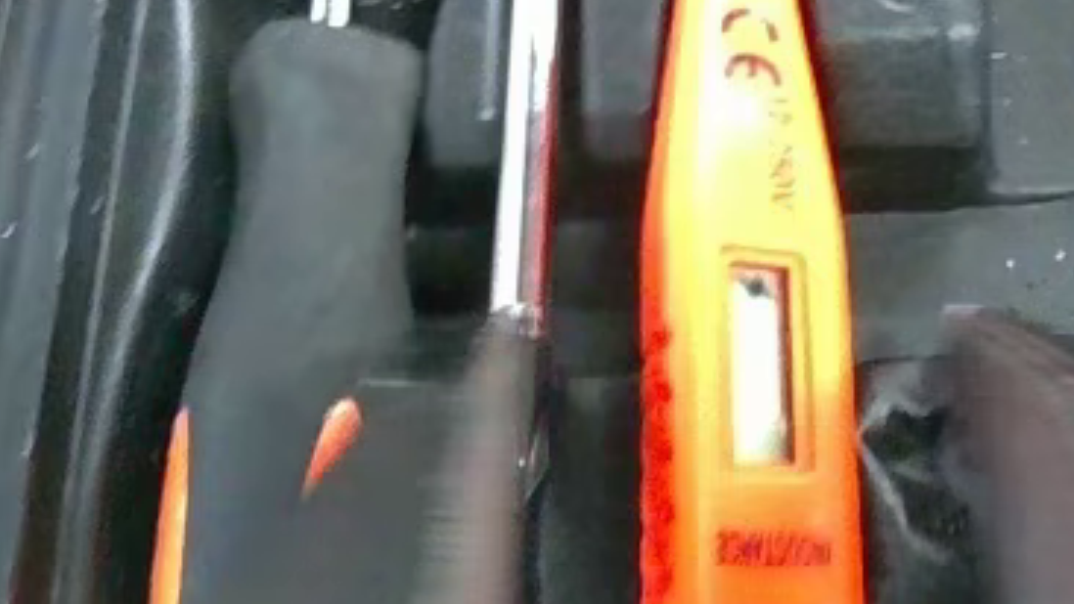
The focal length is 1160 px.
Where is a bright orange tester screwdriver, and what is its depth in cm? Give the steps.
Location: (723, 432)
Edges: (641, 316), (849, 308)
Span in the image = √((849 − 641)² + (316 − 308)²) = 208 px
Real span ≈ 1.9 cm
Depth = focal length × real span / span in the image = 1160 × 1.9 / 208 = 10.6 cm
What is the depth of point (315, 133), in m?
0.111
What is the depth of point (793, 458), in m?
0.097
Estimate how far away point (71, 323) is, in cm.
10.3
